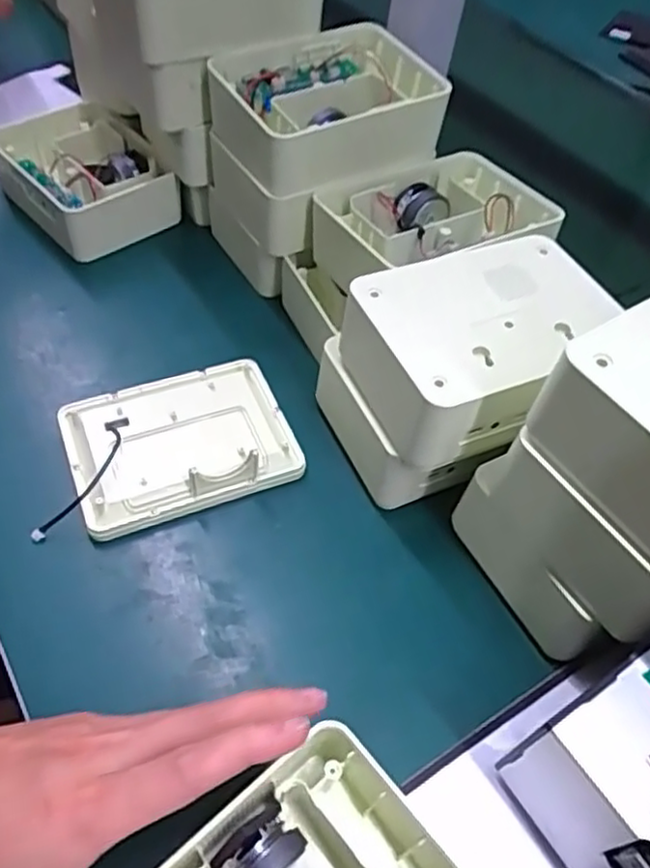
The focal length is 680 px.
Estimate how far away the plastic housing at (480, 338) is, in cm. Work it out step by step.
Edge pixels: (357, 388), (613, 299)
Real size ≈ 15.6 cm
Size in pixels = √((613 − 357)² + (388 − 299)²) = 271 px
Depth = focal length × real size ÷ size in pixels = 680 × 15.6 ÷ 271 = 39.1 cm
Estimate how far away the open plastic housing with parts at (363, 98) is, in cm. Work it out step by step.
Edge pixels: (215, 134), (447, 80)
Real size ≈ 16.8 cm
Size in pixels = √((447 − 215)² + (134 − 80)²) = 238 px
Depth = focal length × real size ÷ size in pixels = 680 × 16.8 ÷ 238 = 48.0 cm
